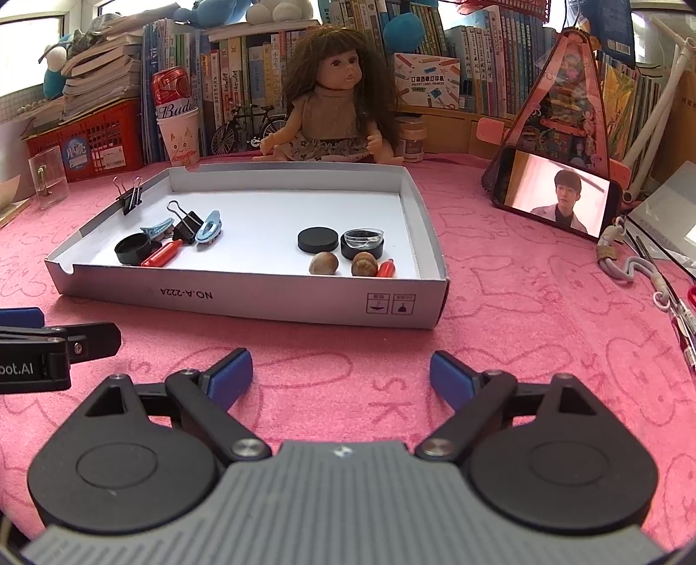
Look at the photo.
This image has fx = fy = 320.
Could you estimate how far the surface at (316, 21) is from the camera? The depth is 17.1 inches.
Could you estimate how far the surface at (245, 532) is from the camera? The depth is 1.4 inches.
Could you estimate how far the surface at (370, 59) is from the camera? The depth is 16.2 inches.
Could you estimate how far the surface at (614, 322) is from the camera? The depth is 7.4 inches.
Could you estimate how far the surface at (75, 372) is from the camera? The depth is 5.6 inches.
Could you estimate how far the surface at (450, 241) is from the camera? The depth is 11.0 inches.
